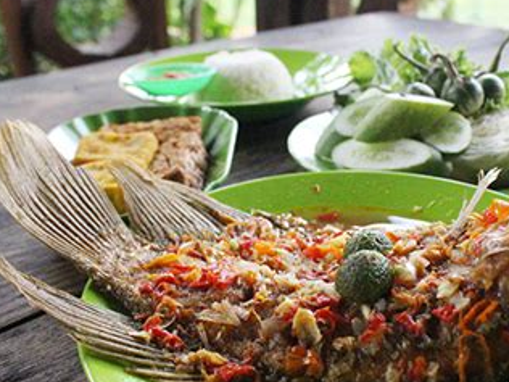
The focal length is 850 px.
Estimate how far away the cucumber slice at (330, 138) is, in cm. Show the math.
Opposite edges: (338, 131), (315, 156)
True span ~ 2.7 cm
Span in the image = sqrt((338 - 315)**2 + (156 - 131)**2) = 34 px
Distance = focal length * true span / span in the image = 850 * 2.7 / 34 = 67.5 cm
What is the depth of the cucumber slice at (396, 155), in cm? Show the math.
Opposite edges: (331, 152), (442, 158)
True span ~ 8.3 cm
Span in the image = sqrt((442 - 331)**2 + (158 - 152)**2) = 111 px
Distance = focal length * true span / span in the image = 850 * 8.3 / 111 = 63.6 cm
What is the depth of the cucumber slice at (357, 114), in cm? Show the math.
Opposite edges: (374, 88), (339, 134)
True span ~ 4.6 cm
Span in the image = sqrt((374 - 339)**2 + (134 - 88)**2) = 58 px
Distance = focal length * true span / span in the image = 850 * 4.6 / 58 = 67.4 cm
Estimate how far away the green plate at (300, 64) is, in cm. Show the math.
Opposite edges: (120, 88), (350, 73)
True span ~ 22.1 cm
Span in the image = sqrt((350 - 120)**2 + (88 - 73)**2) = 230 px
Distance = focal length * true span / span in the image = 850 * 22.1 / 230 = 81.7 cm
